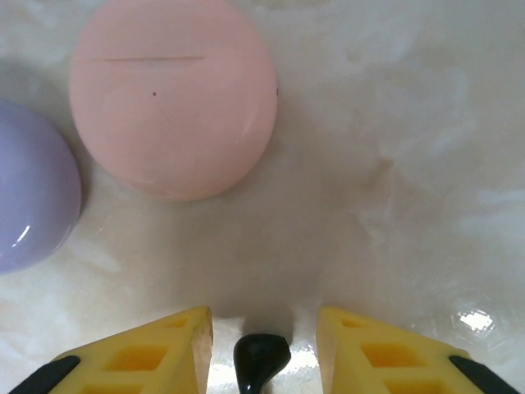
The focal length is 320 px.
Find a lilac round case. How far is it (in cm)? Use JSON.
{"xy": [33, 188], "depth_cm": 7.9}
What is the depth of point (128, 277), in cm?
10.0
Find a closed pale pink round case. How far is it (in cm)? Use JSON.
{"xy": [172, 98], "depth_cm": 6.9}
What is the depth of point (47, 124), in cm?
8.6
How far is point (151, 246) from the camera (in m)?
0.10
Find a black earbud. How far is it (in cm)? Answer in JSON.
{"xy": [261, 359], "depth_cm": 8.8}
